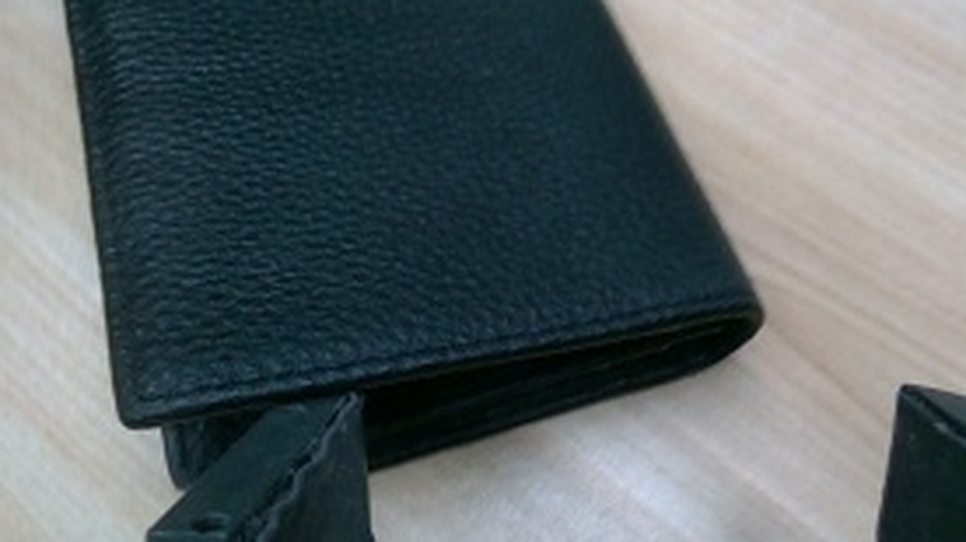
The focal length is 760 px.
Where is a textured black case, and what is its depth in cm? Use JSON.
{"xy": [407, 225], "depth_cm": 11.9}
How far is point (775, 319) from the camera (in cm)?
14.0
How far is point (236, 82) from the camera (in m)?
0.110
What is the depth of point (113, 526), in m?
0.115
